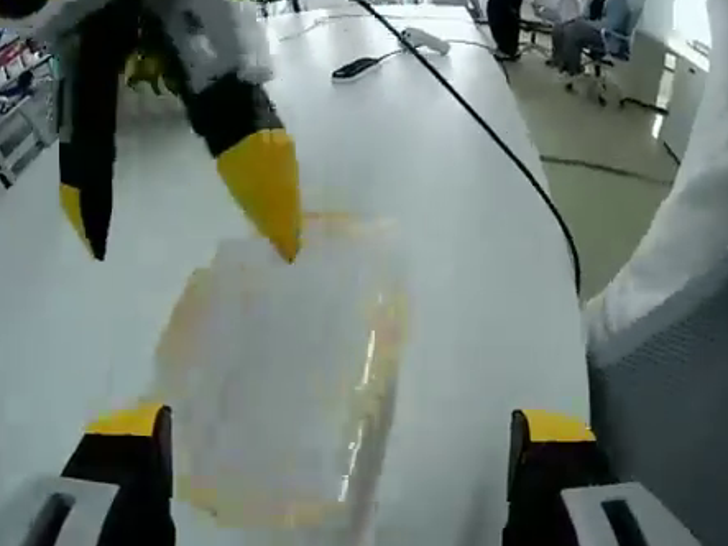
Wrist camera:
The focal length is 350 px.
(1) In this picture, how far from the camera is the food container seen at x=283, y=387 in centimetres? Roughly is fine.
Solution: 22 cm
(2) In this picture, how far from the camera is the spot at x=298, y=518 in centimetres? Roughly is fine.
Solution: 16 cm
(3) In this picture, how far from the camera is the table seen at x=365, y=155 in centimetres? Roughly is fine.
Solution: 38 cm
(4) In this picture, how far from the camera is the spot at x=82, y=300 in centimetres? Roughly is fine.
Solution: 27 cm
